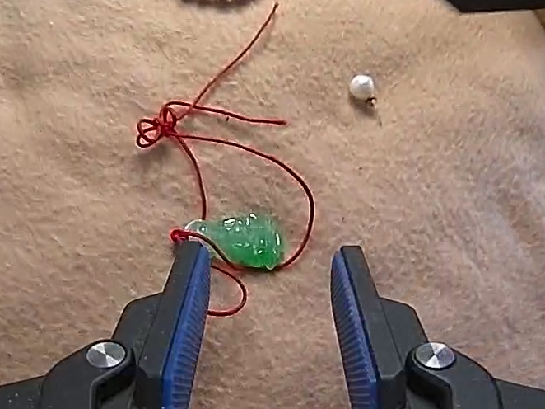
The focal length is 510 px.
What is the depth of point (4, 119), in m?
0.15
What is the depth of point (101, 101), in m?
0.16
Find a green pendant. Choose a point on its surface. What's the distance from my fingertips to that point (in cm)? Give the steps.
Where the fingertips would meet: pixel (266, 263), depth ≈ 13.1 cm
Green pendant: pixel (248, 241), depth ≈ 14.7 cm
Forward = object depth − fingertip depth = 14.7 − 13.1 = 1.6 cm
Right of the fingertips ≈ -0.5 cm
Down from the fingertips ≈ -0.2 cm
Distance = √(forward² + right² + down²) = √(1.6² + (-0.5)² + (-0.2)²) = 1.7 cm
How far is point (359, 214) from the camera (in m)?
0.16
